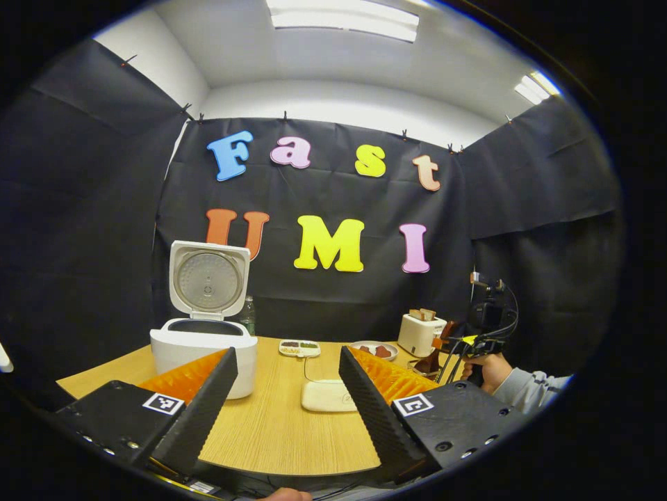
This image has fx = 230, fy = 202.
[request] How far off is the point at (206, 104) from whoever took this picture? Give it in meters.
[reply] 1.061
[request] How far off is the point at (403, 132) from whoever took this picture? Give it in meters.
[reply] 1.199
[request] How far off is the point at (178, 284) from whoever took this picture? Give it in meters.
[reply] 0.493
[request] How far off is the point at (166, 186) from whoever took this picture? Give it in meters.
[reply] 0.885
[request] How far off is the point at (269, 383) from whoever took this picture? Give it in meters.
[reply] 0.459
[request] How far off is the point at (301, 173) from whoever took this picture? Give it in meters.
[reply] 1.059
